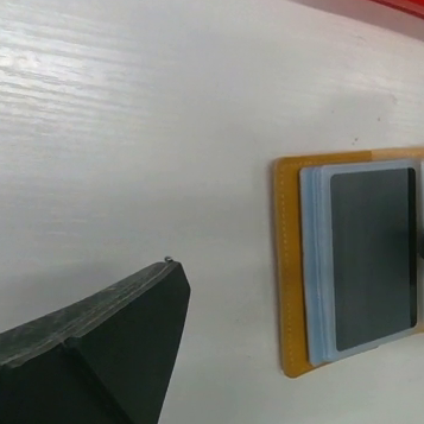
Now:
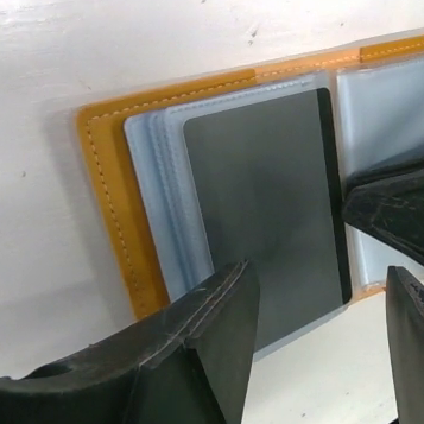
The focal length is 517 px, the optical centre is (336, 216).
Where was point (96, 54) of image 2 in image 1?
[299, 128]
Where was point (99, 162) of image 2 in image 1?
[281, 192]
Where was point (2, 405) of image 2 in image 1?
on the gripper
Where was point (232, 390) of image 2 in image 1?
on the gripper
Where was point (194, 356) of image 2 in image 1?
on the gripper
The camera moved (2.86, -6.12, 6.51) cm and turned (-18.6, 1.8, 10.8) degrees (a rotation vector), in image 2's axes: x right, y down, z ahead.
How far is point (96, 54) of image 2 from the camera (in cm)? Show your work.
In image 1: (299, 128)
Lens distortion: small
With the camera's turn undone = (299, 128) rotated by (18.6, -1.8, -10.8) degrees = (242, -50)
Parallax in x = 242 - 96 = 146 px
Pixels from centre = 242 - 336 = -94 px
Depth = (focal length · move right - pixels from centre · move ahead) / parallax = (517 · 2.86 - (-94) · 6.51) / 146 = (1478.62 - (-611.94)) / 146 = 2090.56 / 146 = 14.3 cm
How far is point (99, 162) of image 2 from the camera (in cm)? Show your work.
In image 1: (281, 192)
Lens distortion: small
With the camera's turn undone = (281, 192) rotated by (18.6, -1.8, -10.8) degrees = (240, 29)
Parallax in x = 240 - 99 = 141 px
Pixels from centre = 240 - 336 = -96 px
Depth = (focal length · move right - pixels from centre · move ahead) / parallax = (517 · 2.86 - (-96) · 6.51) / 141 = (1478.62 - (-624.96)) / 141 = 2103.58 / 141 = 14.9 cm
